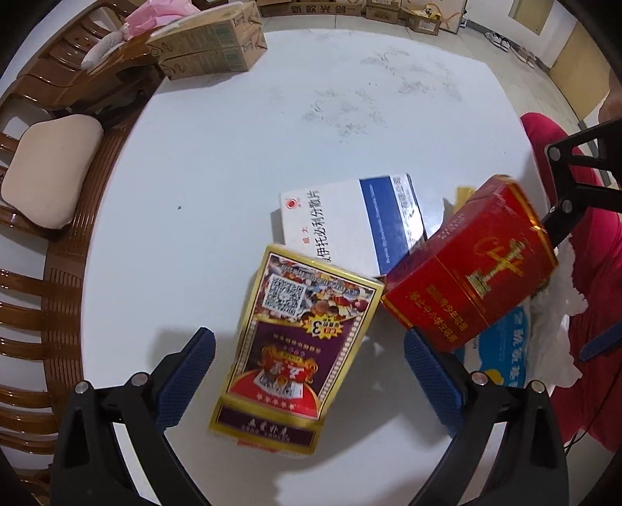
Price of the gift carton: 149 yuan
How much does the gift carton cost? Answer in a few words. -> 149 yuan
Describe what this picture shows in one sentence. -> Several printed boxes sit on a white table between black gripper fingers, with a wooden slatted seat on the left and a person in red clothing on the right.
Need the closer of the red box at (470, 280) and the white round table at (241, 164) to the camera. Return JSON. -> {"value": "red box"}
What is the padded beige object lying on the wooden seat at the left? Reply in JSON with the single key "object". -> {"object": "cushion"}
What is the distance between the camera and the point at (283, 389) (inches)? Return JSON. -> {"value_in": 4.4}
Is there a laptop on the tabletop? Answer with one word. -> No
How far into the scene is the point at (259, 167), counting from the camera (inches)? Return JSON. -> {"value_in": 6.6}
